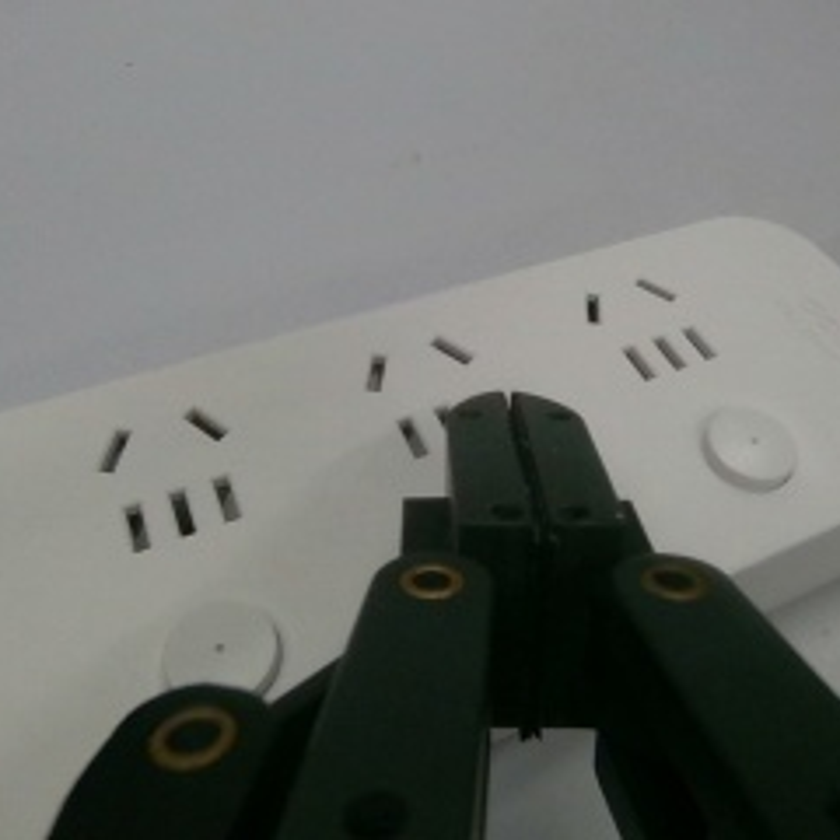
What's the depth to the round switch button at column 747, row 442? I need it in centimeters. 12.0 centimeters
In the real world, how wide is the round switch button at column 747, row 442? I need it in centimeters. 1.5 centimeters
